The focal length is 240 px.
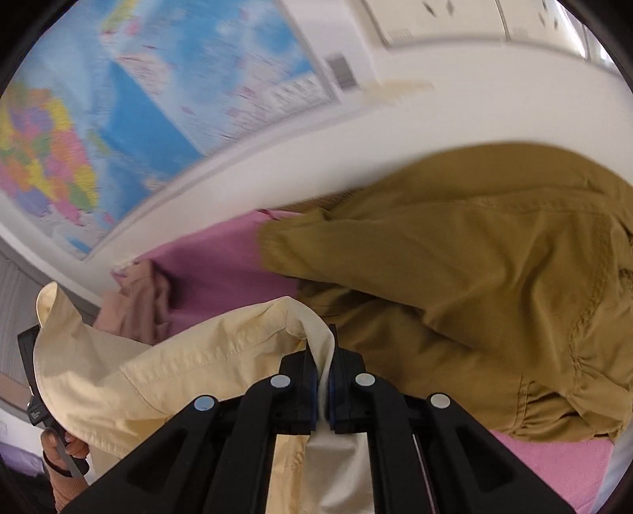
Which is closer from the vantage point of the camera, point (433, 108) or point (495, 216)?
point (495, 216)

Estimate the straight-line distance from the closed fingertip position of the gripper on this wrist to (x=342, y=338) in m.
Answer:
0.024

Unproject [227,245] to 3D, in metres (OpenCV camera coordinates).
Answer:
(-0.113, -0.034, 0.290)

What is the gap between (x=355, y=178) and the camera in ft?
0.659

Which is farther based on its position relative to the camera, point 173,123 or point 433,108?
point 173,123

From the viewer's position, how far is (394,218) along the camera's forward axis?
0.129 m

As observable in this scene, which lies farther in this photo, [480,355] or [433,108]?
[433,108]

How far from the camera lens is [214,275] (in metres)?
0.352

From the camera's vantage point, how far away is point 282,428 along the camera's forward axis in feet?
0.217

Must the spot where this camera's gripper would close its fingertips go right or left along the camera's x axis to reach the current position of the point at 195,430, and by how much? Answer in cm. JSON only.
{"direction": "left", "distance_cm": 3.7}

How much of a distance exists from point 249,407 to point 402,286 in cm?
9.3

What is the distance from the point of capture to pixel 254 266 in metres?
0.312

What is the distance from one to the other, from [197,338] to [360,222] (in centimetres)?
12.0

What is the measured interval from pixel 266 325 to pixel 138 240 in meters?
0.378

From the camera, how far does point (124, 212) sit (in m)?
0.280

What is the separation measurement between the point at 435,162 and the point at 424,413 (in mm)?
159

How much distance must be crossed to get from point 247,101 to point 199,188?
0.122 m

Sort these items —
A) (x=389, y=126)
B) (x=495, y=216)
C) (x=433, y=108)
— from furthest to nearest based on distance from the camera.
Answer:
(x=389, y=126)
(x=433, y=108)
(x=495, y=216)

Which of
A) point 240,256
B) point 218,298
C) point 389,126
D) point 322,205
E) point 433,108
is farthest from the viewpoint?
point 218,298

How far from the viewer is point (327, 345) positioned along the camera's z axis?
0.322 feet

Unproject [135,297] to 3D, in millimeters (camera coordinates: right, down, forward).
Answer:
(-318, 44, 335)

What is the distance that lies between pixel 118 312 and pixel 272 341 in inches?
18.70

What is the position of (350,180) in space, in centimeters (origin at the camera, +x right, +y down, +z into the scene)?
(2.8, -8.1, 20.4)

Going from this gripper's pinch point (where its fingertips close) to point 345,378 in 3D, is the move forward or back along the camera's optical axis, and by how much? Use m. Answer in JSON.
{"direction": "back", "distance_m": 0.046}

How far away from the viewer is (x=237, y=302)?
34.1cm

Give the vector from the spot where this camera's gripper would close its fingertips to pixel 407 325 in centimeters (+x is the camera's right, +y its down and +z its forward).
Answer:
(5.0, -0.6, 0.2)

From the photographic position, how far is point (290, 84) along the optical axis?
132 millimetres
